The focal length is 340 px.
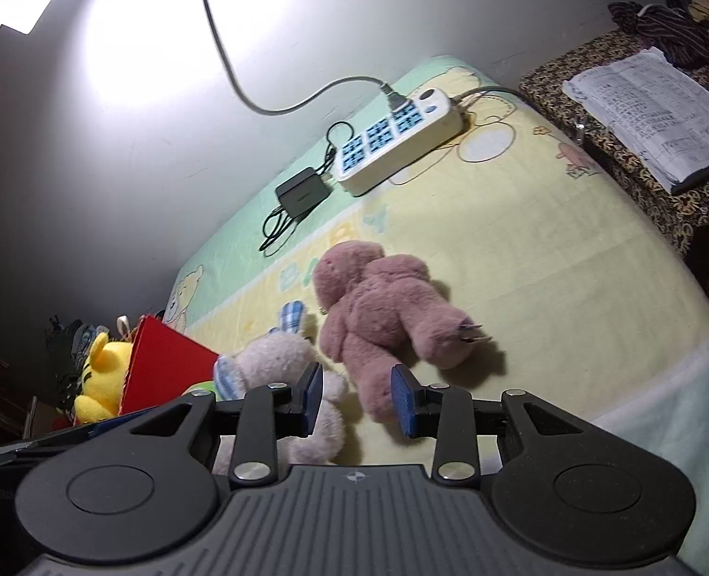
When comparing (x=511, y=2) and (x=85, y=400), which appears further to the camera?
(x=511, y=2)

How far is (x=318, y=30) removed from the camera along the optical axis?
0.466 metres

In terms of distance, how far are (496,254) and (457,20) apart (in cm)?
49.9

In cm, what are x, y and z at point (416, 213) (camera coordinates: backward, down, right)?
(-33.1, -7.2, 6.0)

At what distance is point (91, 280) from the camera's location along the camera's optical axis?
81.0cm

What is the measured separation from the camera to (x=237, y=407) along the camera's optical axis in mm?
91

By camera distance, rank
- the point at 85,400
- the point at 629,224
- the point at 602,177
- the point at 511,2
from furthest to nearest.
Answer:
the point at 511,2 > the point at 85,400 > the point at 602,177 > the point at 629,224

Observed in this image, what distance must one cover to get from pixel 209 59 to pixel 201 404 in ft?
2.035

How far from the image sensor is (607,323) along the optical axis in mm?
165

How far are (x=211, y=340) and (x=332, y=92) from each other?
46.7cm

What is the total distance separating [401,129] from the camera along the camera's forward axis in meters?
0.370

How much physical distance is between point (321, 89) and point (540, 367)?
1.152ft

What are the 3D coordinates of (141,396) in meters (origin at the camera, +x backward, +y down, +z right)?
(-0.269, 0.101, -0.197)

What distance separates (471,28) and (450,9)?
0.053m

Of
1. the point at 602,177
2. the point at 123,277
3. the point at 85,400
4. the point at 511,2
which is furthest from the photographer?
the point at 123,277

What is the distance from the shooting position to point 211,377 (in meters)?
0.355

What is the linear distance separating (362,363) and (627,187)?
0.432m

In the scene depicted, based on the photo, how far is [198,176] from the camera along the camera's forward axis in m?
0.645

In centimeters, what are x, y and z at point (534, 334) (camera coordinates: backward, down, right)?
(-19.6, 2.9, 11.2)

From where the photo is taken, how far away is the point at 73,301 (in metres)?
0.859

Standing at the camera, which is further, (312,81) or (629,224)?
(312,81)

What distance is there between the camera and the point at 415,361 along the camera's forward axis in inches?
9.65

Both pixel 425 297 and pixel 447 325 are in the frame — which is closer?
pixel 447 325
